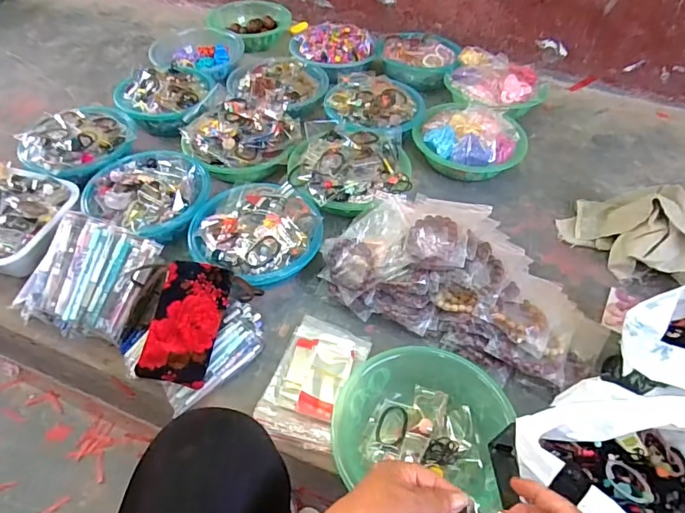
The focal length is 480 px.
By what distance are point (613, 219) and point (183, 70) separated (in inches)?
40.20

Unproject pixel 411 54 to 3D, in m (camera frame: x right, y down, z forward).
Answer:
(0.179, -0.527, 1.247)

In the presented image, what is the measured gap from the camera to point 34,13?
1.584 meters

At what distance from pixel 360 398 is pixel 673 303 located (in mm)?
449

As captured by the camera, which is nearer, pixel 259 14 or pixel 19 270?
pixel 19 270

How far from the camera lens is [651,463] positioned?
2.003 ft

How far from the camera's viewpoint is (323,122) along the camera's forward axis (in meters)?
1.030

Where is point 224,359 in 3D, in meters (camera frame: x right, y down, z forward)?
(-0.172, 0.151, 0.700)

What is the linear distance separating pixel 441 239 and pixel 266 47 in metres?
0.971

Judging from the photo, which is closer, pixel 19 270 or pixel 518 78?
pixel 19 270

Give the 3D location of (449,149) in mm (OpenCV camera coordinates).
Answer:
(219, -219, 979)

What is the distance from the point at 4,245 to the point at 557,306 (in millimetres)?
909

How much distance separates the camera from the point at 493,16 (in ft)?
4.340

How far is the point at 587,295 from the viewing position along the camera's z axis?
85.4 cm

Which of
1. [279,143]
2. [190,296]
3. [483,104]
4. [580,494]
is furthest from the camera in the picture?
[483,104]

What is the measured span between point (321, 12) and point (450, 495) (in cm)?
143.4

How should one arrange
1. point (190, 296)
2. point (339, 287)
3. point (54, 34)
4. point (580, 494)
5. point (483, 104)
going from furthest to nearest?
point (54, 34)
point (483, 104)
point (339, 287)
point (190, 296)
point (580, 494)

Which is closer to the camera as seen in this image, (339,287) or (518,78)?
(339,287)

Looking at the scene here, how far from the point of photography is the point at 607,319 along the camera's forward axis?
81.4cm

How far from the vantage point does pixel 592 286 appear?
86.2 cm

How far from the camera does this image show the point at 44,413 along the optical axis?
2.881ft

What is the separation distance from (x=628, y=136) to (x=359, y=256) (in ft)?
2.802

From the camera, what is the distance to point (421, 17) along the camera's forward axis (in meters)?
1.371
